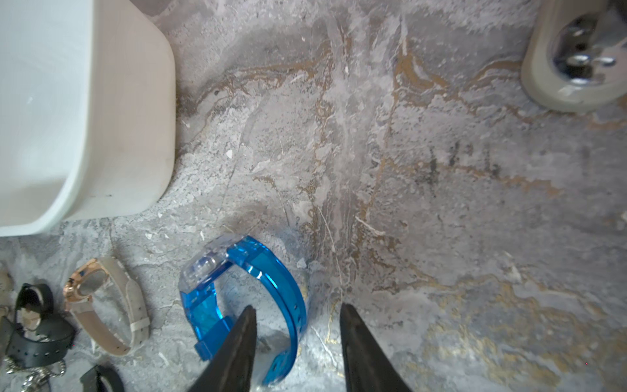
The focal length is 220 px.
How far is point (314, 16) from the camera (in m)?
0.144
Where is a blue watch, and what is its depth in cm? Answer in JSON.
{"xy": [232, 249], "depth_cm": 11.6}
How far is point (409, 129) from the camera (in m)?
0.121
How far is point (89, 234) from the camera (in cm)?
20.9
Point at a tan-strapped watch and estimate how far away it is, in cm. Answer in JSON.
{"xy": [103, 268], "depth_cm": 17.8}
